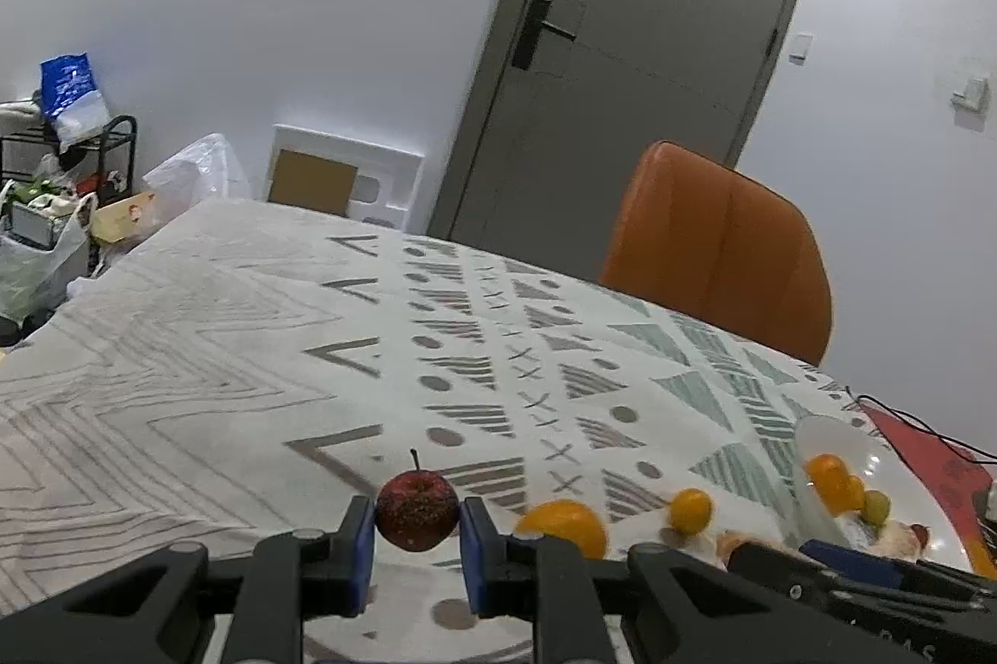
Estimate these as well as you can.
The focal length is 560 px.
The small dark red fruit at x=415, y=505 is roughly 2.0cm across.
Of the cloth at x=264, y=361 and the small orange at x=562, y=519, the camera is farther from the cloth.
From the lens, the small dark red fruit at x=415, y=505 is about 13.5cm away.
